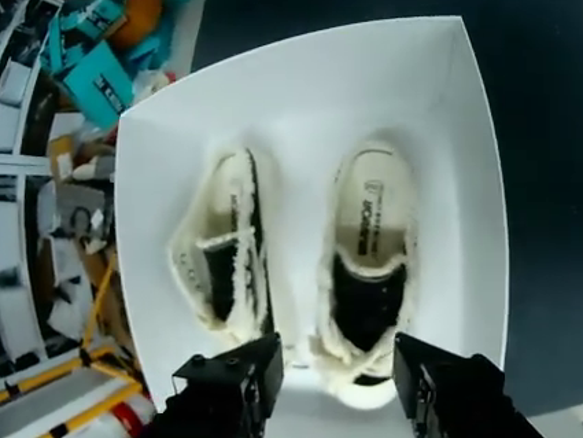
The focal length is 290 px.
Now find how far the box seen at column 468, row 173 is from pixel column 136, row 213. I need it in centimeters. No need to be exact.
30 cm
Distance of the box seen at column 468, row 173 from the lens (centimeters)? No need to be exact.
19 cm
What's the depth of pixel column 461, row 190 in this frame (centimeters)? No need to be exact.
23 cm
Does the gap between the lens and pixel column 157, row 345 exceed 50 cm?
no
